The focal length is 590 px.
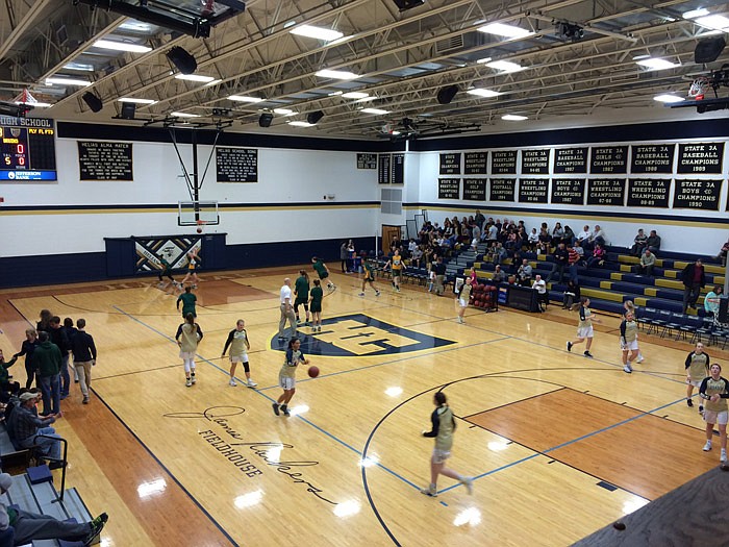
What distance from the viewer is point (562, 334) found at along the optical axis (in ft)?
57.7

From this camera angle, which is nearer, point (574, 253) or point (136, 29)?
point (136, 29)

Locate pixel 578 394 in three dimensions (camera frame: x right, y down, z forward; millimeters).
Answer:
(4497, 2538, 12367)

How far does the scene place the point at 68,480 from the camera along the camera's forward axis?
27.5ft

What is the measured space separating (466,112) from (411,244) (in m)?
7.49

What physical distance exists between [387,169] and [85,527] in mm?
28726

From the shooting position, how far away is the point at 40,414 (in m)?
10.8

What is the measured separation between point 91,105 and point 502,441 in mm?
17091

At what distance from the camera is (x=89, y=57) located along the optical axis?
14.0 m

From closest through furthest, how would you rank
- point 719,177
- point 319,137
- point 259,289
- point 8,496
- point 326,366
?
point 8,496, point 326,366, point 719,177, point 259,289, point 319,137

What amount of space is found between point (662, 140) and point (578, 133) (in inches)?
142

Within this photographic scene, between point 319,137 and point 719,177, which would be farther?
point 319,137

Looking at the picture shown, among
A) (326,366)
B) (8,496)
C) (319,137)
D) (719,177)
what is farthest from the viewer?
(319,137)

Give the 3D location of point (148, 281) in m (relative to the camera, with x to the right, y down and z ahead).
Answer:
(-9.49, 0.37, 25.86)

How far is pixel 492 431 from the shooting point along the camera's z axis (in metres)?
10.4

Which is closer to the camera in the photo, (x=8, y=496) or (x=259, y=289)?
(x=8, y=496)

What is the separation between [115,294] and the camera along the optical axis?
22844mm

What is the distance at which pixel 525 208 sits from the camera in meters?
27.3

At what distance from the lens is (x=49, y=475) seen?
7.95m

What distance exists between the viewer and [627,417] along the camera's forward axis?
11.1m

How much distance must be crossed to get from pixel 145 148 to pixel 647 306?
2125 centimetres

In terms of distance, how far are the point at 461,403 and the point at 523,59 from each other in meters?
9.76

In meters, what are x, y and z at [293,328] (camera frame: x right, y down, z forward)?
(-1.87, 1.44, 15.41)
